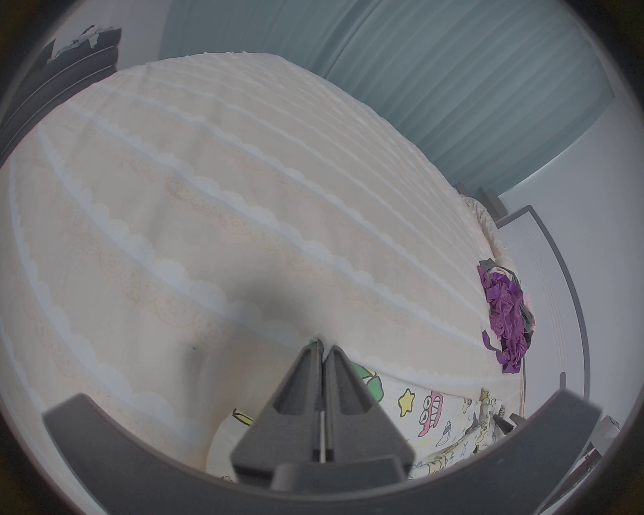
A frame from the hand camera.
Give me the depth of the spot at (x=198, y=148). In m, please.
about 0.138 m
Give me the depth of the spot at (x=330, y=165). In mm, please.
about 237 mm
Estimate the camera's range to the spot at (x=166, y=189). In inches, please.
about 4.2 in
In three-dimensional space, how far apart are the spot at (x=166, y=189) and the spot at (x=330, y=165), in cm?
about 20.7 cm
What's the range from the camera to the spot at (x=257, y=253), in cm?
about 12.8 cm
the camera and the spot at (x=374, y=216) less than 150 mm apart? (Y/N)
N
